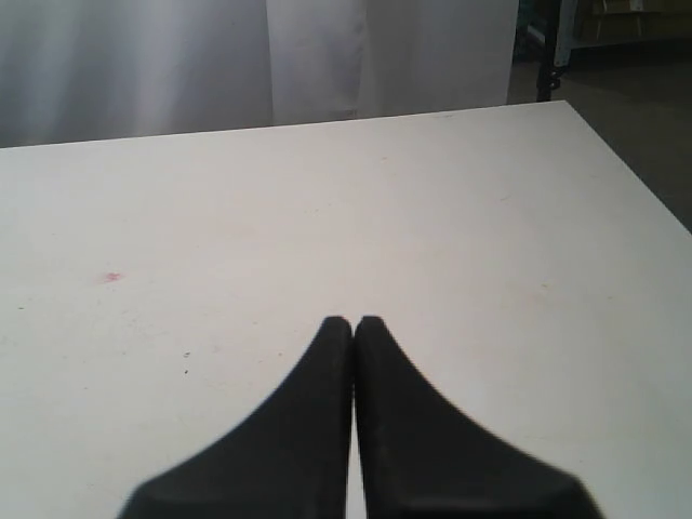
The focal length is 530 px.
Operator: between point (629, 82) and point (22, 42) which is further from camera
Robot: It would be point (629, 82).
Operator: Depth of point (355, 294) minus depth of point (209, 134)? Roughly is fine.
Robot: Approximately -27 cm.
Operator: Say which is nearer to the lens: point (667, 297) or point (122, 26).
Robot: Point (667, 297), it seems.
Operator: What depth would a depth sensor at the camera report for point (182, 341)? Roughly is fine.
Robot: 38 cm or so.
